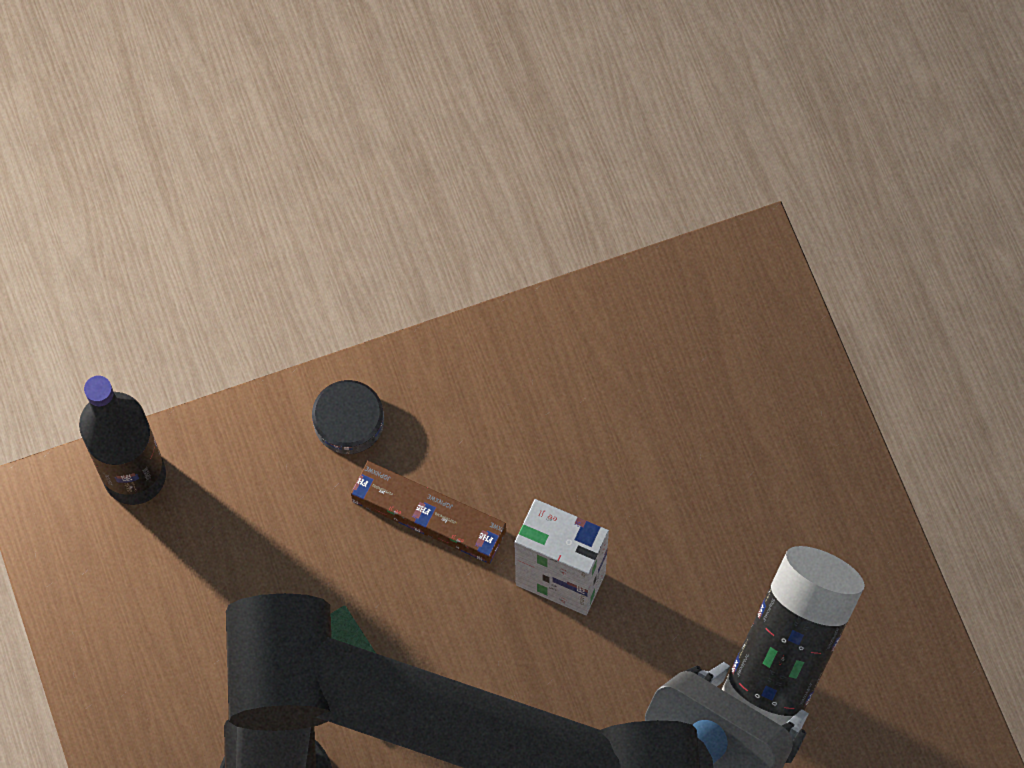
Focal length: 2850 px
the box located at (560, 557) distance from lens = 3.18 m
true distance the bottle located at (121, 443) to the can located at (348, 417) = 0.31 m
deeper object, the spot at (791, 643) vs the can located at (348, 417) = the can located at (348, 417)
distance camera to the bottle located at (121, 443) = 3.21 m
